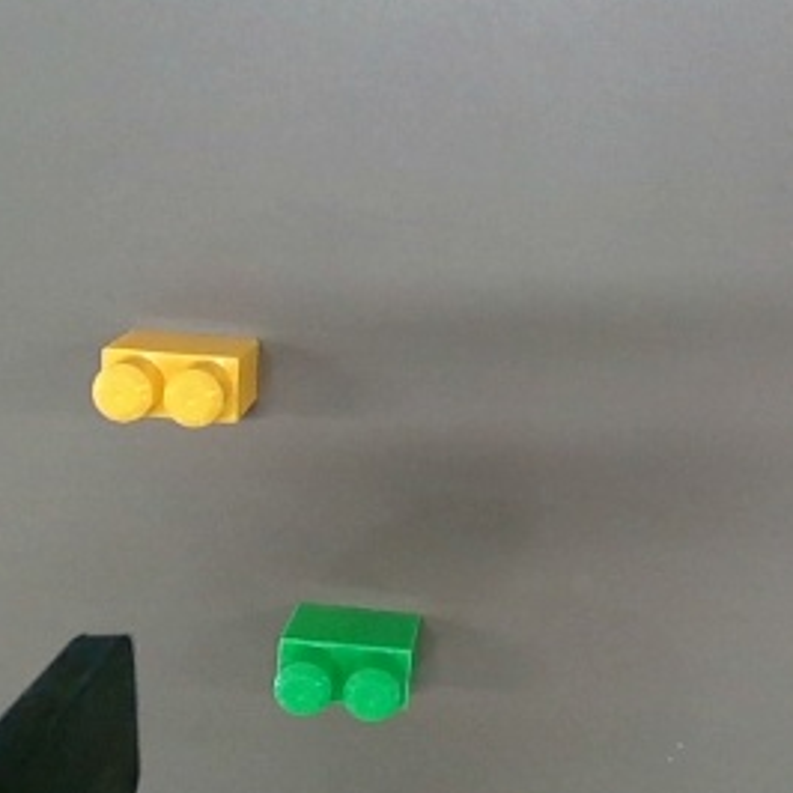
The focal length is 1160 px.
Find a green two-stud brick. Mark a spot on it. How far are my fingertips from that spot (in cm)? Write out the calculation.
Where the fingertips would meet: at (482, 667), depth: about 16.4 cm
Green two-stud brick: at (347, 663), depth: about 54.2 cm
Forward = object depth - fingertip depth = 54.2 - 16.4 = 37.8 cm
Right of the fingertips: about -8.7 cm
Down from the fingertips: about 14.1 cm
Distance = sqrt(forward^2 + right^2 + down^2) = sqrt(37.8^2 + (-8.7)^2 + 14.1^2) = 41.3 cm
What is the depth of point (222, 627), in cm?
57.8
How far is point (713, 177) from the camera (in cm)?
55.0
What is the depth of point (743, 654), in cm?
58.4
